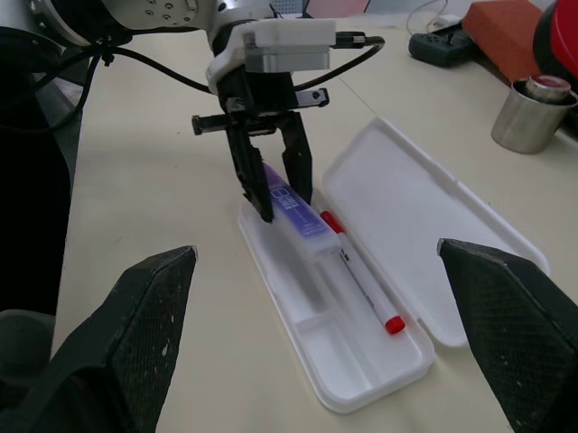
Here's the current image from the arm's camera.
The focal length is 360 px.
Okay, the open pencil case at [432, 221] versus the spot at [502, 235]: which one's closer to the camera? spot at [502, 235]
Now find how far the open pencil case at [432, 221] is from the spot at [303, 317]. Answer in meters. 0.124
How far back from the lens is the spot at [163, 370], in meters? 0.076
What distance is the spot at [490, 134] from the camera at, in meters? 0.510
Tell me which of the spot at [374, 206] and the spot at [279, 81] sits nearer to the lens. spot at [279, 81]
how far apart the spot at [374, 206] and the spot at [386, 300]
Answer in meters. 0.085
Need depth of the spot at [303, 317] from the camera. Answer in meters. 0.276
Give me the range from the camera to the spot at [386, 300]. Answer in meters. 0.277
